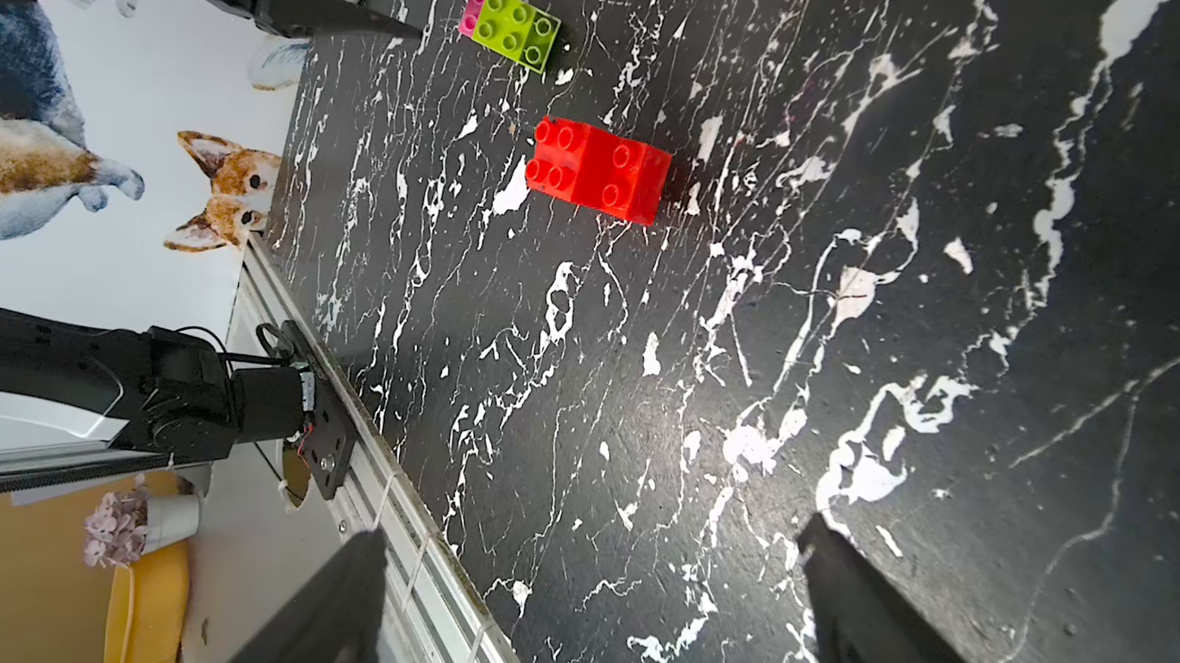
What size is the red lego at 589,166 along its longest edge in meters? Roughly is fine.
0.06 metres

